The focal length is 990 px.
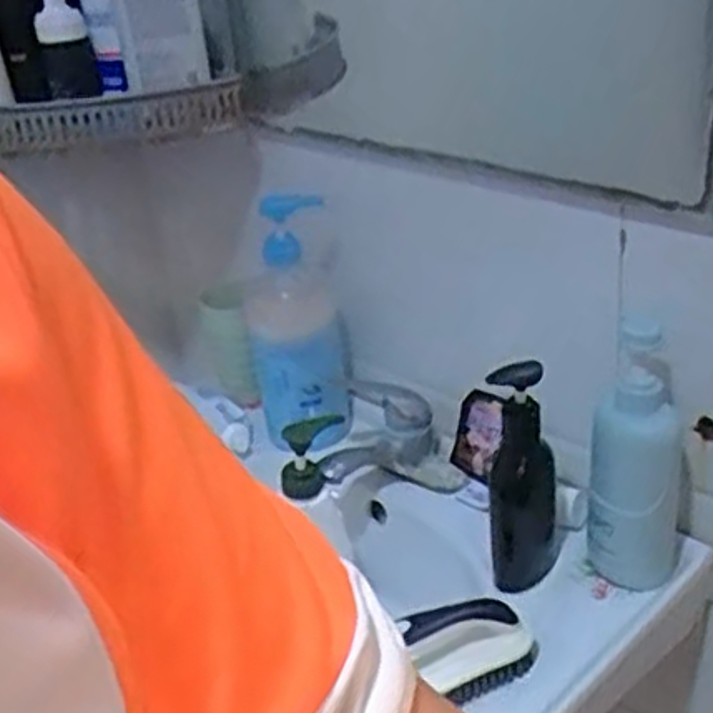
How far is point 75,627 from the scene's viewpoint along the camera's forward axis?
0.648ft

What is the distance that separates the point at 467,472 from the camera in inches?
37.39

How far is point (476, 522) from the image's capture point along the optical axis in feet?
2.969

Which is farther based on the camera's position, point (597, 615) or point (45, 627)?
point (597, 615)

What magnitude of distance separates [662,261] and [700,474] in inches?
7.07

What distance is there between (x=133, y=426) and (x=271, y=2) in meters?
0.917

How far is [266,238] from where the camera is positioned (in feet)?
3.208

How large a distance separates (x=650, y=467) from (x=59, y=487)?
60.5cm

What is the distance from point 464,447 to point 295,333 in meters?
0.204

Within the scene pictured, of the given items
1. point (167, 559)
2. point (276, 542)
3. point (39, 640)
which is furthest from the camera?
point (276, 542)

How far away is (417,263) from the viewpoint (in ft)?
3.122

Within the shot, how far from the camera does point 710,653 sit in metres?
0.883

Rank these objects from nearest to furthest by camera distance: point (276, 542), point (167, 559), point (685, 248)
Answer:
point (167, 559) → point (276, 542) → point (685, 248)

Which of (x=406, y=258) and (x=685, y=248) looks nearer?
(x=685, y=248)

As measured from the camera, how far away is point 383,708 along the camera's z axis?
310mm

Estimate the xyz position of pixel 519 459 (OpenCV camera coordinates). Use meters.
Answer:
(0.132, 0.083, 0.788)

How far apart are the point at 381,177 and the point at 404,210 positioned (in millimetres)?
38

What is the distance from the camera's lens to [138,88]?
3.185ft

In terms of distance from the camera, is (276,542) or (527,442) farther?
(527,442)

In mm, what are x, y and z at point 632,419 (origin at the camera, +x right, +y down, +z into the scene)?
(215, 49, 752)

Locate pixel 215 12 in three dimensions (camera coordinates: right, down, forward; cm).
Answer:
(-14.0, -34.3, 99.6)

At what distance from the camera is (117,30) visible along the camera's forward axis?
95.6 centimetres

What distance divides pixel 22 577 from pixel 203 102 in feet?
2.754
